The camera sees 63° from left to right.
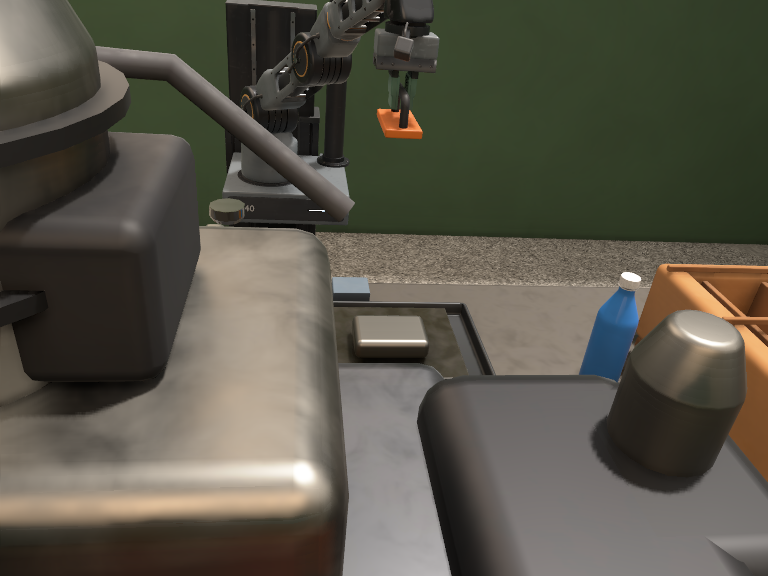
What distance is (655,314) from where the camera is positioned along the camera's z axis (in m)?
1.22

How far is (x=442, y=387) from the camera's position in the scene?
655 mm

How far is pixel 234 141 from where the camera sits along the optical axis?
1705mm

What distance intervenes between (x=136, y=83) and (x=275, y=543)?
296.8 centimetres

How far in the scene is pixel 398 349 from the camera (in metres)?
1.15

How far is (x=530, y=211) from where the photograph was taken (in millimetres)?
3420

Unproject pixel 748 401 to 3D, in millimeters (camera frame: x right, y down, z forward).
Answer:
(567, 176, 969)

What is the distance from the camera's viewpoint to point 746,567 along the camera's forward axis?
1.605 feet

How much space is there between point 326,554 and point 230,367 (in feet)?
0.39

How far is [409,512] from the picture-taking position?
0.56 metres

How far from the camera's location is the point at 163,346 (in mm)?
342

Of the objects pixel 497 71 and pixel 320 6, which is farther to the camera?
pixel 497 71

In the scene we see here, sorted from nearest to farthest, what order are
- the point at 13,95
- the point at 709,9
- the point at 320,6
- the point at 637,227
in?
the point at 13,95, the point at 320,6, the point at 709,9, the point at 637,227

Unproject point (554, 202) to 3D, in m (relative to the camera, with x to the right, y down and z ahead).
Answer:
(0.933, -0.468, 3.408)

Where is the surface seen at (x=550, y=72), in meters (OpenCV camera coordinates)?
(0.813, -1.052, 3.042)

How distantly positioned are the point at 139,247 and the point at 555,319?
1.21 metres

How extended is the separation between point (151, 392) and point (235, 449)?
0.07 m

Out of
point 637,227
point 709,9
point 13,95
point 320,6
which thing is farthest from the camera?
point 637,227

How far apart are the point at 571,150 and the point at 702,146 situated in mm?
728

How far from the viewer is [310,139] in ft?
5.66

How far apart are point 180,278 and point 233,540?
0.16 meters

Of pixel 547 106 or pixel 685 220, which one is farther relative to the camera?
pixel 685 220

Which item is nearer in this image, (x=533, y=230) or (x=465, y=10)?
(x=465, y=10)
